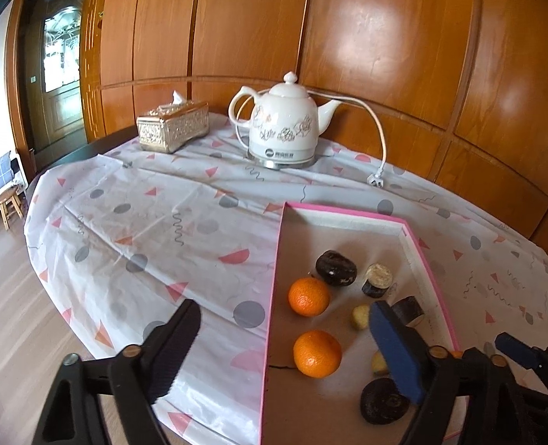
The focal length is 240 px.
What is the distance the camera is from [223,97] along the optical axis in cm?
64.4

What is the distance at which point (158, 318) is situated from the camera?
0.661ft

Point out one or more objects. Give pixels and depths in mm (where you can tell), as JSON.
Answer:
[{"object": "white kettle", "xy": [286, 128], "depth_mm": 431}, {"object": "shallow pink-rimmed box", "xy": [279, 276]}, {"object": "gold tissue box", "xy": [172, 128], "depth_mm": 495}]

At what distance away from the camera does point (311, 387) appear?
6.37 inches

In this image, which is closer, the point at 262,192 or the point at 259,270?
the point at 259,270

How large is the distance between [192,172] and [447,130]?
565mm

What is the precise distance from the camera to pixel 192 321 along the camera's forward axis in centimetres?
9.2

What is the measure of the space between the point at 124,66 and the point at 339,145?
39.04 inches

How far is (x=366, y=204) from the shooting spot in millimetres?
385

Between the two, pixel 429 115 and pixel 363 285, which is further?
pixel 429 115

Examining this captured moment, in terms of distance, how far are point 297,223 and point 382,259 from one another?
12.8 cm

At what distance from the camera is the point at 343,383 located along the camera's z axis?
165 millimetres

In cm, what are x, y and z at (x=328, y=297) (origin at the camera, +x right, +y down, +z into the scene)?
(4.9, 6.8, 20.7)

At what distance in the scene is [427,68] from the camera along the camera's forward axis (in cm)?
35.7

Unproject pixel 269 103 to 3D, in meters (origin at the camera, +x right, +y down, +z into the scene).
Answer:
(-0.011, -0.235, 0.428)

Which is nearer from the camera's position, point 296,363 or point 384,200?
point 296,363

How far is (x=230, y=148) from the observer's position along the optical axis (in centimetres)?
54.3

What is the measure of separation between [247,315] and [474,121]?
1.931ft
